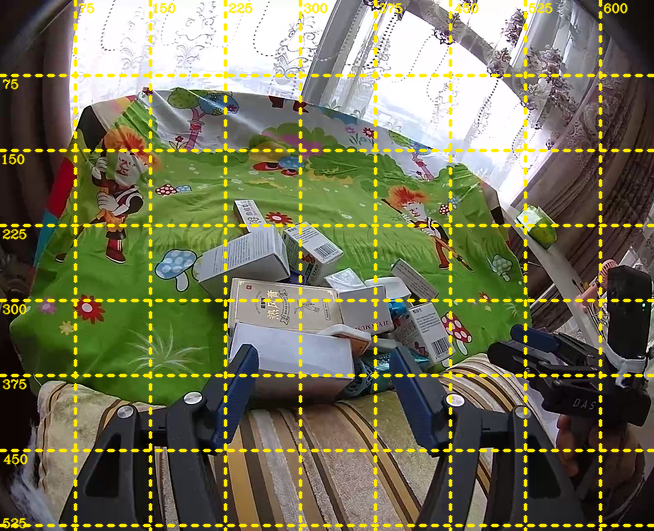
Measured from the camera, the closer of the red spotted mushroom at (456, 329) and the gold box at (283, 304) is the gold box.
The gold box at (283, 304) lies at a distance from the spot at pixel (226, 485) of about 144 mm.
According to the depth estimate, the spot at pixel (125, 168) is 264 mm from the camera.
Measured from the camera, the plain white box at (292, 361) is 162 mm away.
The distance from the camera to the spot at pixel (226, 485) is 94 mm.
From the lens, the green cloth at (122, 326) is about 175 mm away.
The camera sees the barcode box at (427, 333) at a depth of 248 mm.
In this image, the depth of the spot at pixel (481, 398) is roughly 183 mm.
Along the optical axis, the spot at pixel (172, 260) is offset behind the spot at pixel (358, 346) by 54 mm.
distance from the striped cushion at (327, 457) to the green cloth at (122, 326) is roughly 203 mm
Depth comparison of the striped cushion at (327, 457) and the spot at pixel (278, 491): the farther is the striped cushion at (327, 457).
